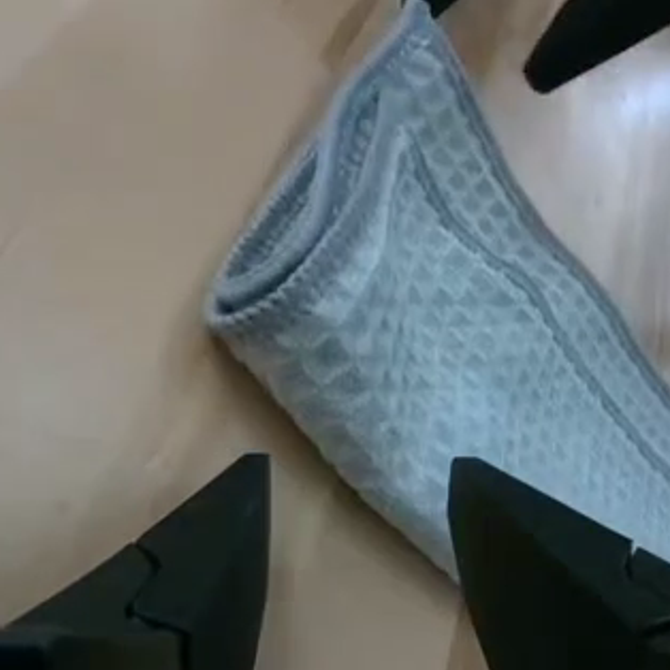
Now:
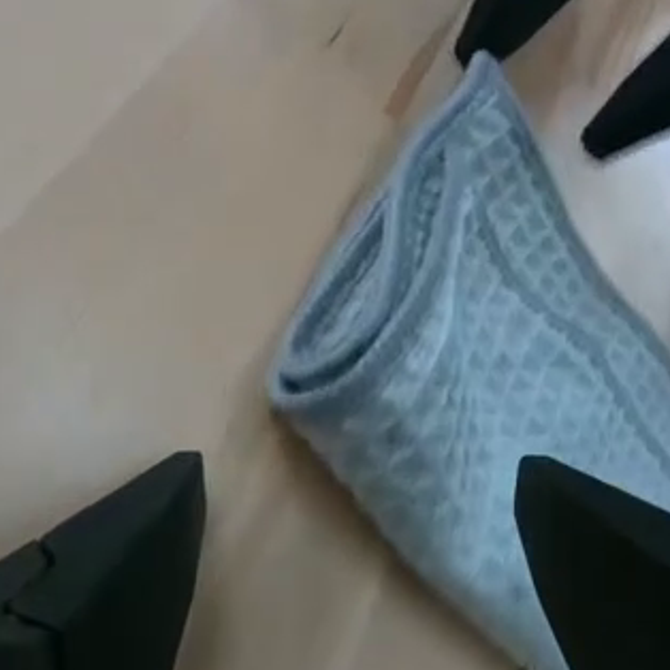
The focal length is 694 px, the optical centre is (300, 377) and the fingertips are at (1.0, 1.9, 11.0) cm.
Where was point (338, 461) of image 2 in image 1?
[275, 381]
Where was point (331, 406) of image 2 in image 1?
[264, 322]
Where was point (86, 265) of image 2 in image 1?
[20, 191]
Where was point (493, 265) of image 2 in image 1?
[430, 205]
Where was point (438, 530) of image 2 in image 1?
[377, 449]
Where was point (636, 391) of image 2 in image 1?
[576, 333]
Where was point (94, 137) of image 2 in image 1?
[26, 67]
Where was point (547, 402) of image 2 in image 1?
[486, 338]
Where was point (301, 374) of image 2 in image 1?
[236, 295]
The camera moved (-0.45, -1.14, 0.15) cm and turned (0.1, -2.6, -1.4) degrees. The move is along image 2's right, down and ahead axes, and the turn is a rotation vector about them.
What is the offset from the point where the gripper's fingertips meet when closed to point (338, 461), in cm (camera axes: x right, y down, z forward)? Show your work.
Same point in image 1: (275, 381)
Lens distortion: small
Without the rotation = (275, 381) rotated by (-0.1, 2.6, 1.4) degrees = (306, 382)
Parallax in y = 382 - 461 = -79 px
Pixels from centre = 382 - 377 = 5 px
Depth = (focal length × move down - pixels from centre × move ahead) / parallax = (694 × (-1.14) - 5 × 0.15) / (-79) = (-791.16 - 0.75) / (-79) = -791.91 / (-79) = 10.0 cm
Right of the camera = (x - centre x) × depth / focal length = (338 - 300) × 10.0 / 694 = 0.5 cm
Down from the camera = (y - centre y) × depth / focal length = (461 - 377) × 10.0 / 694 = 1.2 cm
Offset = (right, down, depth) - fingertips = (0.5, 1.2, 10.0) - (1.0, 1.9, 11.0) = (-0.5, -0.7, -1.0) cm
Between the fingers? yes
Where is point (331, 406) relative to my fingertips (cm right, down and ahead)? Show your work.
Same point in image 1: (264, 322)
Lens distortion: small
Without the rotation = (264, 322) rotated by (-0.1, 2.6, 1.4) degrees = (297, 323)
Parallax in y = 323 - 406 = -83 px
Pixels from centre = 323 - 377 = -54 px
Depth = (focal length × move down - pixels from centre × move ahead) / parallax = (694 × (-1.14) - (-54) × 0.15) / (-83) = (-791.16 - (-8.1)) / (-83) = -783.06 / (-83) = 9.4 cm
Right of the camera = (x - centre x) × depth / focal length = (331 - 300) × 9.4 / 694 = 0.4 cm
Down from the camera = (y - centre y) × depth / focal length = (406 - 377) × 9.4 / 694 = 0.4 cm
Offset = (right, down, depth) - fingertips = (0.4, 0.4, 9.4) - (1.0, 1.9, 11.0) = (-0.6, -1.5, -1.6) cm
Between the fingers? no
